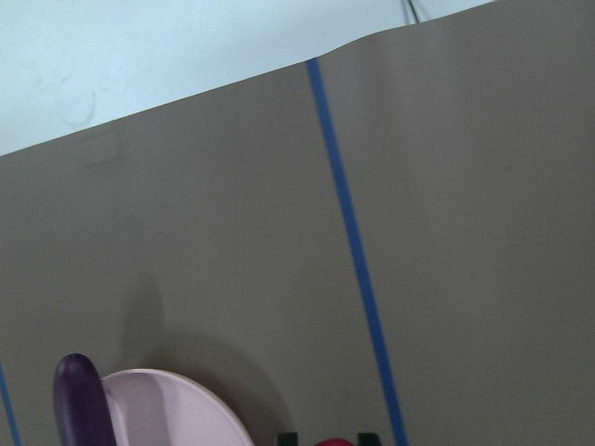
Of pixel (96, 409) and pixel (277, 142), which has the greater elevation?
It's pixel (96, 409).
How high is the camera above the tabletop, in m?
It's 0.333 m up.
